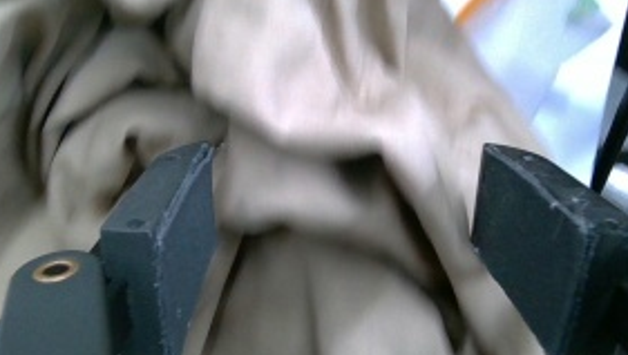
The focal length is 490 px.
> What's the camera depth reading for the bunched garment at 271,128?
10.1 centimeters
> What's the range from the camera to the surface at 179,197?
8.1 centimeters
> For my depth test, please say which of the surface at 546,222 and the surface at 291,54 is the farther object.
The surface at 291,54
